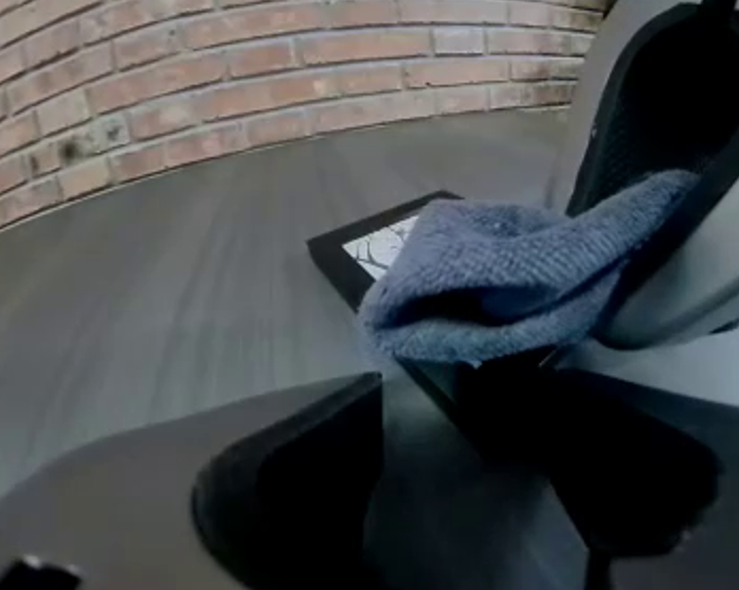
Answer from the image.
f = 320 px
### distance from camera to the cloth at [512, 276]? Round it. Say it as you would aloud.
Six centimetres.

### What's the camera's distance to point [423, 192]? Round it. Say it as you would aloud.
Twenty-seven centimetres.

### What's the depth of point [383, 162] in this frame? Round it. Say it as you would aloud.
Thirty-six centimetres.

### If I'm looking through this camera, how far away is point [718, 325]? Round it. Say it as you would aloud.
Five centimetres.

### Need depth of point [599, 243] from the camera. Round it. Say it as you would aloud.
Six centimetres.

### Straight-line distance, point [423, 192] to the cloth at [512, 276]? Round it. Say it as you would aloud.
Twenty-two centimetres.

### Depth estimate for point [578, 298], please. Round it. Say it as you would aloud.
Seven centimetres.

